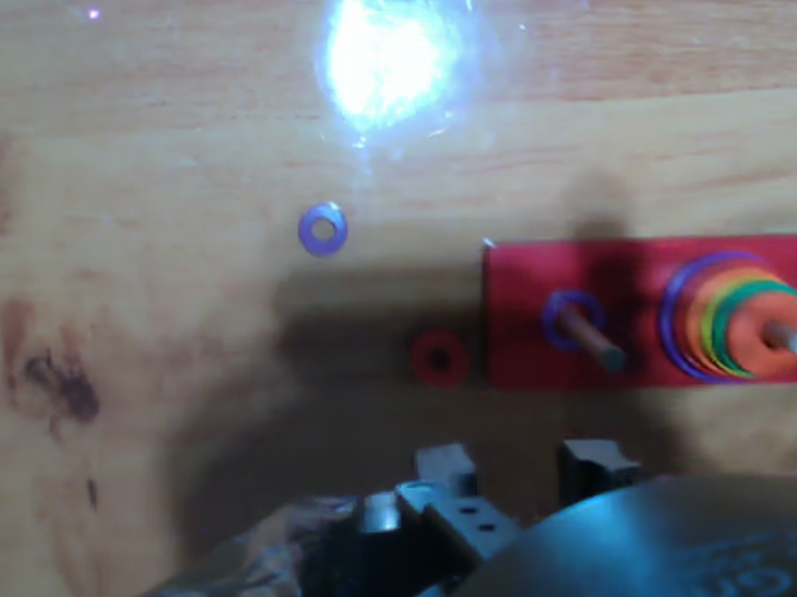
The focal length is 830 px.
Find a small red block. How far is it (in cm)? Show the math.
Position in the image: (439, 355)
Edges: (411, 356), (468, 356)
Size in the image = 468 - 411 = 57 px
Physical size ~ 2.3 cm
Depth = focal length * physical size / size in the image = 830 * 2.3 / 57 = 33.5 cm
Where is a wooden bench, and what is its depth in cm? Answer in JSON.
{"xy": [43, 161], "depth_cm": 32.4}
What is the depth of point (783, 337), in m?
0.276
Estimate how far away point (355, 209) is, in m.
0.329
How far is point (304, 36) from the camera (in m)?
0.319
